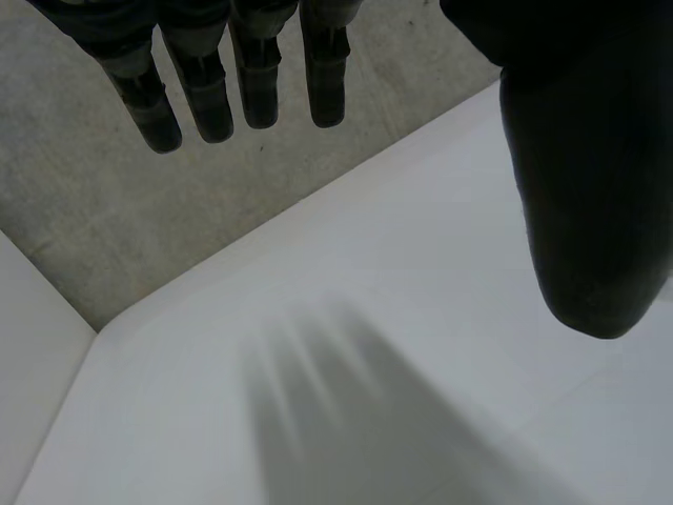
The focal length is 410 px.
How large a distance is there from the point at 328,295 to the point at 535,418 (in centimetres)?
20.7

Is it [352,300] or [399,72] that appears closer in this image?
[352,300]

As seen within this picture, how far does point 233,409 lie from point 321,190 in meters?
0.429

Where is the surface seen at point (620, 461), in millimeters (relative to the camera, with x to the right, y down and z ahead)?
(102, 74, 147)

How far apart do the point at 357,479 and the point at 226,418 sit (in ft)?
0.407

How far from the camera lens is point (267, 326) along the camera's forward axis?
0.363 m

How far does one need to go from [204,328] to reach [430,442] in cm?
29.5

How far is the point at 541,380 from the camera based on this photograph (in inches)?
7.45

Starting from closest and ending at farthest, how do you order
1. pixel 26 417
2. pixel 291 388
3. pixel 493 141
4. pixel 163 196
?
pixel 291 388
pixel 26 417
pixel 493 141
pixel 163 196

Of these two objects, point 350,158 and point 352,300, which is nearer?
point 352,300

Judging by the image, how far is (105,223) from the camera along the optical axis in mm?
589

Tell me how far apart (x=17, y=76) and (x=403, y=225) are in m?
0.517

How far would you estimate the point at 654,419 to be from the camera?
153 mm

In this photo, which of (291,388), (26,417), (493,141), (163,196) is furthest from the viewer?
(163,196)

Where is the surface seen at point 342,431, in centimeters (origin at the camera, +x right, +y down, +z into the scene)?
(0.3, 9.5, 22.2)

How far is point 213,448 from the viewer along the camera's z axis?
0.865 feet

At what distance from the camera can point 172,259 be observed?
2.075 feet

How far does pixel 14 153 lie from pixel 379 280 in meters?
0.519

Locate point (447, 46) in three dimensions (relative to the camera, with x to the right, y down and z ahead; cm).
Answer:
(18.3, -34.8, 68.2)

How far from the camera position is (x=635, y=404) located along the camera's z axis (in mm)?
160

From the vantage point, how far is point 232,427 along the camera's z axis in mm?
271

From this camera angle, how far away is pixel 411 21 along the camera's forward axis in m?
0.653

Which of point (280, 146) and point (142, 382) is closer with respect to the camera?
point (142, 382)
